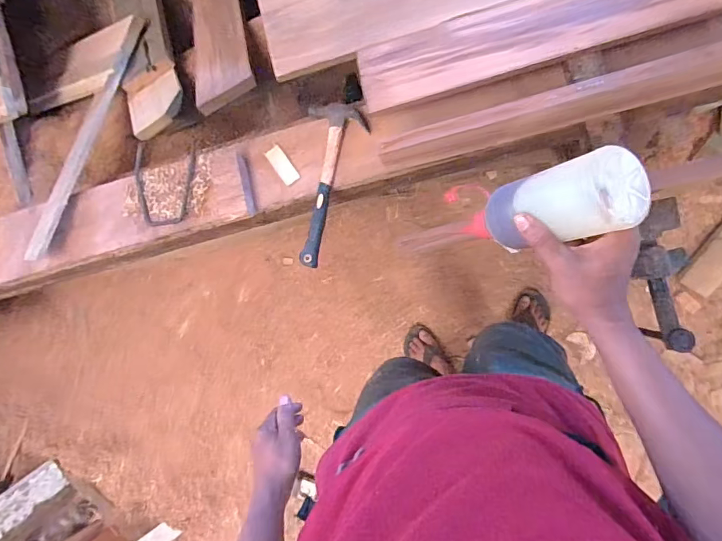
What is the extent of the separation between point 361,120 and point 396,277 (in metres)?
0.84

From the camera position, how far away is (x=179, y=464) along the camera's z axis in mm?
1702

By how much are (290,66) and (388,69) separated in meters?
0.17

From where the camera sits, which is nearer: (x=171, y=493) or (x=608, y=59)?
(x=608, y=59)

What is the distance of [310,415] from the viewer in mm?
1572

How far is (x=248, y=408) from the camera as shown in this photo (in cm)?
161.2

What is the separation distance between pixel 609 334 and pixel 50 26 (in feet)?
4.56

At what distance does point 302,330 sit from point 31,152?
0.90 meters

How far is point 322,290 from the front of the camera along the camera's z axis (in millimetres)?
1541

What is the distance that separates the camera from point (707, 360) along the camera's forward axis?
1.35 meters

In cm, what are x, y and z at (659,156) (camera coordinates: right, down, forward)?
(84.8, -32.5, 120.1)

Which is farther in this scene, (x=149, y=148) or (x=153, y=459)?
(x=153, y=459)

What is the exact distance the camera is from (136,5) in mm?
1062

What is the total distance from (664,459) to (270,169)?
675 millimetres

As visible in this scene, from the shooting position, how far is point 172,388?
5.596ft

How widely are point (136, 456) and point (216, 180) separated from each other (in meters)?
1.40

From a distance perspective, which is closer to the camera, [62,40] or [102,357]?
[62,40]

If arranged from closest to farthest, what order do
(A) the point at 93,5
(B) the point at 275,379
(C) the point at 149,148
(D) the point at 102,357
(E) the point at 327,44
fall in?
1. (E) the point at 327,44
2. (C) the point at 149,148
3. (A) the point at 93,5
4. (B) the point at 275,379
5. (D) the point at 102,357

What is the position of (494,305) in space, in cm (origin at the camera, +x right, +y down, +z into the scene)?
(44.0, 11.3, 145.8)

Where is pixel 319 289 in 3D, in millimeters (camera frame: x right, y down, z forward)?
(-139, 59, 1543)

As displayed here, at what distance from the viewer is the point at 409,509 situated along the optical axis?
0.932ft

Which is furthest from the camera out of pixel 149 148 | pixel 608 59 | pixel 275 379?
pixel 275 379

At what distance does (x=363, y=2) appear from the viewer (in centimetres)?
71.7
